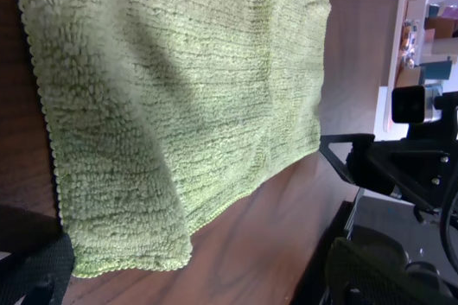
end-effector offset to the green cloth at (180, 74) = Left by 0.7 centimetres; up by 4.7 centimetres; forward by 5.7 centimetres
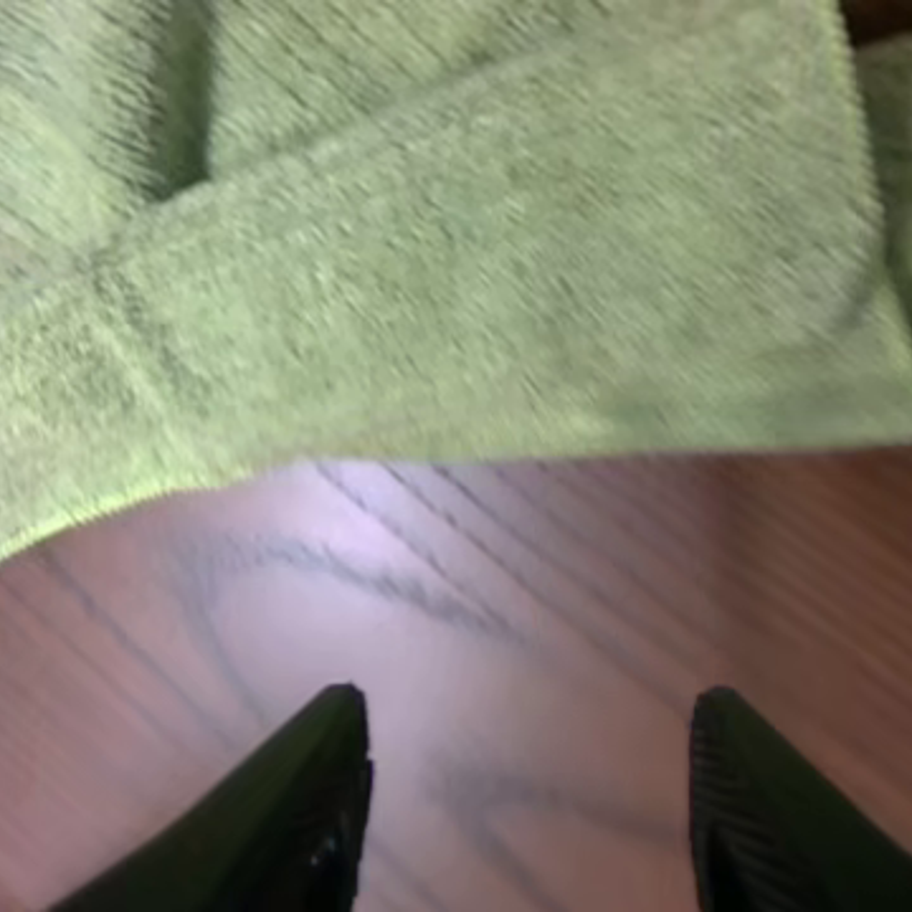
end-effector offset to the green cloth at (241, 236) = Left by 5.5 centimetres; up by 4.3 centimetres; forward by 9.0 centimetres
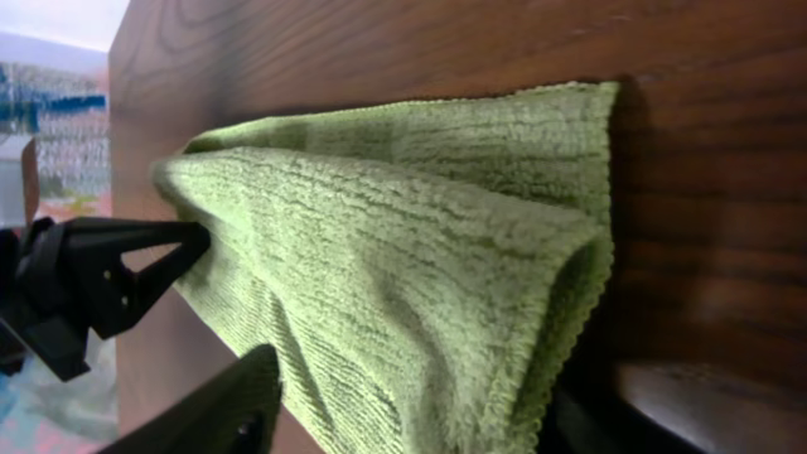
end-effector offset to the green cloth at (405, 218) = Right by 0.1 centimetres; up by 3.0 centimetres; forward by 2.2 centimetres
